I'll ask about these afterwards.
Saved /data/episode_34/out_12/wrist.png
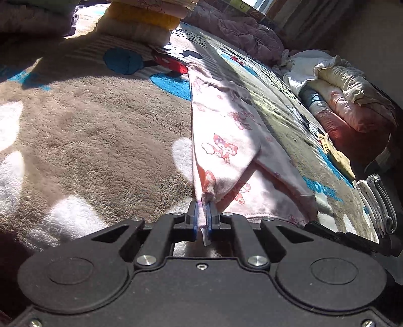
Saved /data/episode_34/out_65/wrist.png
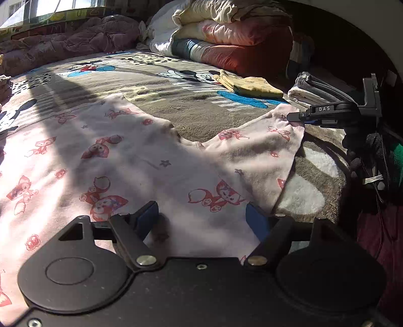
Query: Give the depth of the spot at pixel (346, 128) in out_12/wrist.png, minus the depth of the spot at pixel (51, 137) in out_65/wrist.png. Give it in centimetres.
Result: 46.9 cm
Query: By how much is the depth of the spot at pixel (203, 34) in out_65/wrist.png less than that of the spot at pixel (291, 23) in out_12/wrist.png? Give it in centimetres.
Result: 56.4 cm
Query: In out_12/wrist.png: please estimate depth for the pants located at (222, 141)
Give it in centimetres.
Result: approximately 22.2 cm
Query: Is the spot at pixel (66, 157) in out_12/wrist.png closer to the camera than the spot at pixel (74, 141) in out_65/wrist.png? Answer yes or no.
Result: yes
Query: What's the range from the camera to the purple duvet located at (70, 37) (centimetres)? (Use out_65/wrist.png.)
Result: approximately 87.8 cm
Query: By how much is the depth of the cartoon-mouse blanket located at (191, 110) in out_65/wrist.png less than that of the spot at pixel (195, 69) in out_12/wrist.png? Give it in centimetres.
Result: 5.0 cm
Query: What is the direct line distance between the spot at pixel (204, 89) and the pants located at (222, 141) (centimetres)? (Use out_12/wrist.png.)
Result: approximately 14.1 cm
